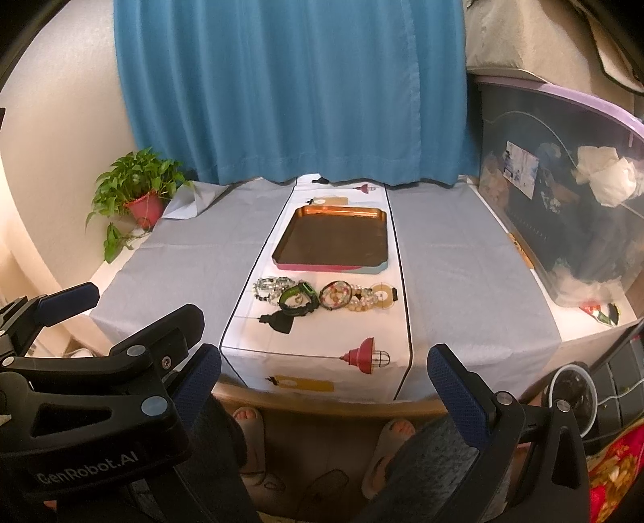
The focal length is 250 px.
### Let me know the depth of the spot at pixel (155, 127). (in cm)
68.6 cm or so.

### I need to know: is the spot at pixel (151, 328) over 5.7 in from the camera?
nope

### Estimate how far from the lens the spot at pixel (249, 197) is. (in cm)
About 84.9 cm from the camera.

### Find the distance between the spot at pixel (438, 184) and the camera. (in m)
Somewhere near 0.812 m.

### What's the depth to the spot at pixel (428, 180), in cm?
Roughly 84.0 cm.

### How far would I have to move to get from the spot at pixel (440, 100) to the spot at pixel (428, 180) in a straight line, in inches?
I get 12.8 in.

